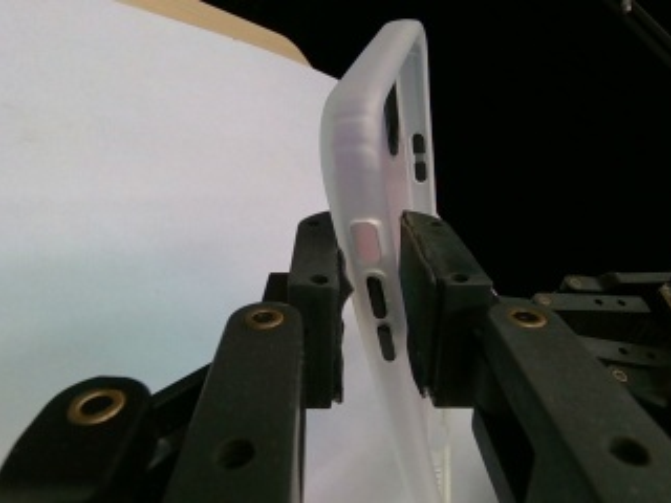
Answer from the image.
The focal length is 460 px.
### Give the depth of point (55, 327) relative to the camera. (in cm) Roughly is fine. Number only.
18

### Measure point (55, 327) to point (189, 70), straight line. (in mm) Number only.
246

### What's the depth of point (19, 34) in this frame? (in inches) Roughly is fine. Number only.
10

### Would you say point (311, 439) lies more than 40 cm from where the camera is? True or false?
false

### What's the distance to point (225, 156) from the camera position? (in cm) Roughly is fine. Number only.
32

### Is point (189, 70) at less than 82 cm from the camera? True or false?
true

